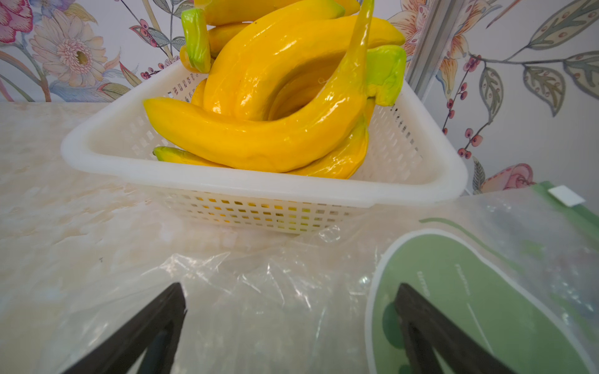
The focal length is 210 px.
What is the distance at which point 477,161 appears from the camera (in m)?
0.315

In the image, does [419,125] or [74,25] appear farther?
[74,25]

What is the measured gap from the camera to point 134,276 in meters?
0.182

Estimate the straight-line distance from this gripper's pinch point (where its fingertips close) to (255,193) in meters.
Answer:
0.055

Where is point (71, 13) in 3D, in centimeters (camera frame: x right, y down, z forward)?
(-36.8, -25.6, 34.6)

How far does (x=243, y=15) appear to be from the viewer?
0.755 feet

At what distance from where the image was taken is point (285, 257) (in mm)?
197

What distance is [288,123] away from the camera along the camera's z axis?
5.63 inches

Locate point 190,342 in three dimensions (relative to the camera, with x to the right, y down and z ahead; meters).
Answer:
(-0.073, 0.110, 0.150)

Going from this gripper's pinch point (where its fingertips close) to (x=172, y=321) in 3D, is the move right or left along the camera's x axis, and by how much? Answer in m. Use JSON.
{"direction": "left", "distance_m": 0.051}

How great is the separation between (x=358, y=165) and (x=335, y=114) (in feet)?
0.132

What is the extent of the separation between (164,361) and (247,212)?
0.101 metres

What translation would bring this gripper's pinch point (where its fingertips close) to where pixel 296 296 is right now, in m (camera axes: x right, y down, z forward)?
(0.003, 0.040, 0.078)

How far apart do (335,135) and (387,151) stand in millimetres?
92

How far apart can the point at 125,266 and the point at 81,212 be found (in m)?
0.098

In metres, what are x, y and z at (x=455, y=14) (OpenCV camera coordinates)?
(0.273, -0.257, 0.349)

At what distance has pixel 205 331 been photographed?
0.155 metres

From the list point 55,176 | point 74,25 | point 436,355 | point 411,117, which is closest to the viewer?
point 436,355

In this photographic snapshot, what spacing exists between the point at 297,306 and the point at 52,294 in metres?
0.199

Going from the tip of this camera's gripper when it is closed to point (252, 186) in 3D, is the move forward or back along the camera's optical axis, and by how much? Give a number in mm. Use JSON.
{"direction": "forward", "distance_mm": 26}

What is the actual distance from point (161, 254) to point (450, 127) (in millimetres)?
455

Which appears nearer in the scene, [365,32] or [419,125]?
[365,32]

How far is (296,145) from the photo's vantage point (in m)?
0.142

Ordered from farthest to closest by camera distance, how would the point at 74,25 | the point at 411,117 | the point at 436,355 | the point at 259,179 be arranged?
the point at 74,25 → the point at 411,117 → the point at 259,179 → the point at 436,355

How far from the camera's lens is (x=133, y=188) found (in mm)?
254

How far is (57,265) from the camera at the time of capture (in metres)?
0.187

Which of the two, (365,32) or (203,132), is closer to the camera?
(365,32)
